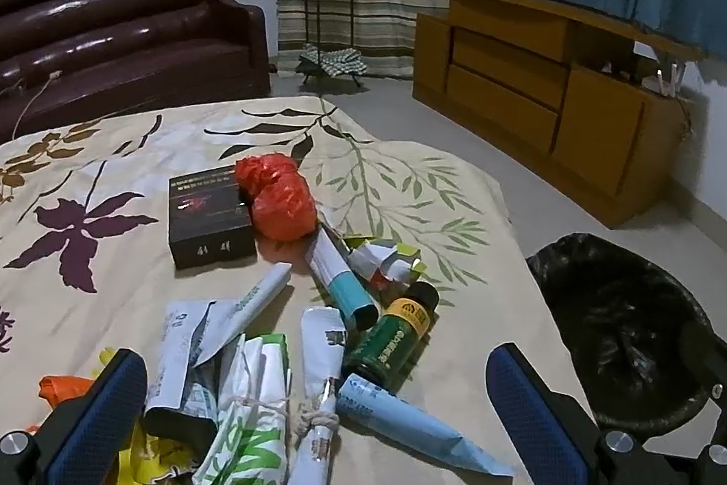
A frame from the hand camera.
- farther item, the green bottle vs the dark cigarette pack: The dark cigarette pack.
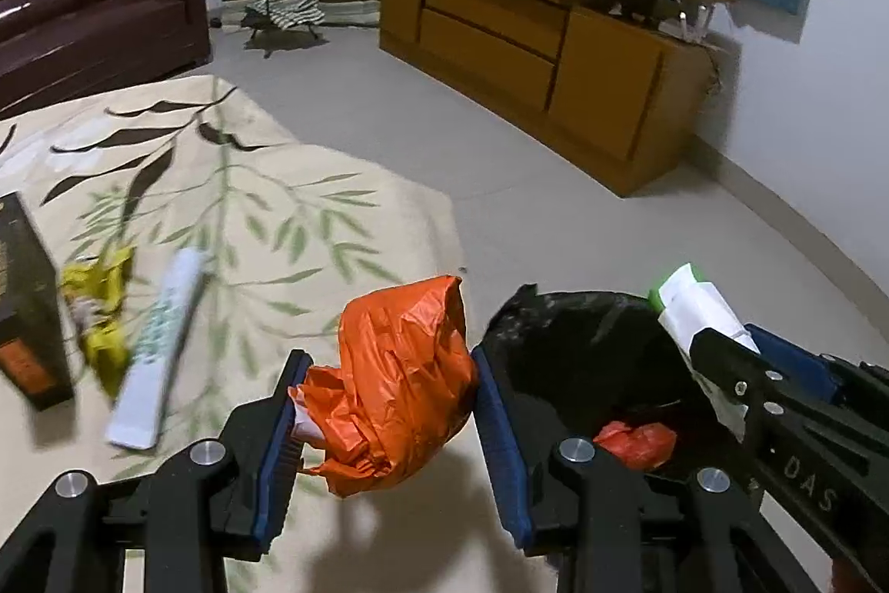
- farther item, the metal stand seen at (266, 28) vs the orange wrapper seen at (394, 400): The metal stand.
